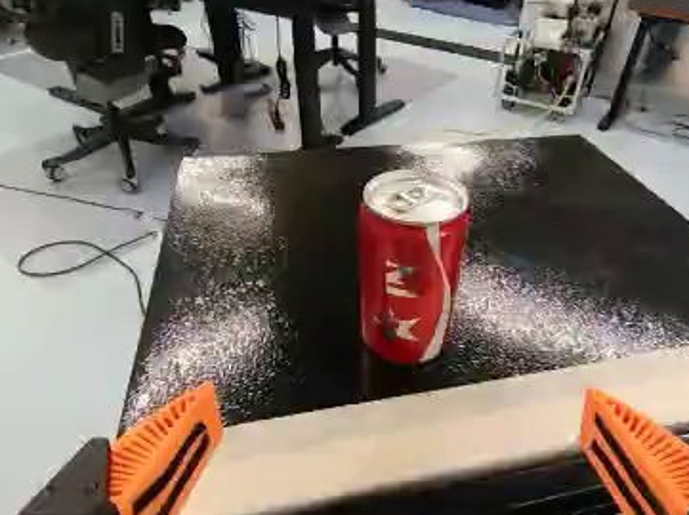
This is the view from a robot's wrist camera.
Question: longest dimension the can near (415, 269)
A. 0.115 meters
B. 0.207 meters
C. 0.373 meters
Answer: A

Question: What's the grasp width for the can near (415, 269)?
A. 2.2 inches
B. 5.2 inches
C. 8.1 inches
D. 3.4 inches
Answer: A

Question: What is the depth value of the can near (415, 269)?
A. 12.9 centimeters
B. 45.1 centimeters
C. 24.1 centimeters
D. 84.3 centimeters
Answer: C

